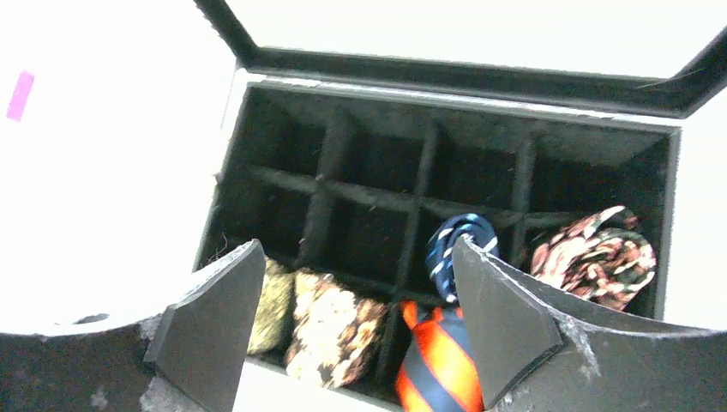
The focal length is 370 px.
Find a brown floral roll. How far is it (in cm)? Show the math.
Pixel: (339, 319)
Edge pixels: (321, 386), (342, 286)
Apparent span = √((342 − 321)² + (386 − 286)²) = 102 px
True span ≈ 7.2 cm
Distance = focal length × true span ÷ apparent span = 370 × 7.2 ÷ 102 = 26.1 cm
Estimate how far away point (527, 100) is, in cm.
29.3
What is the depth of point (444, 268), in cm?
29.0
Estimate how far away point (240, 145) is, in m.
0.346
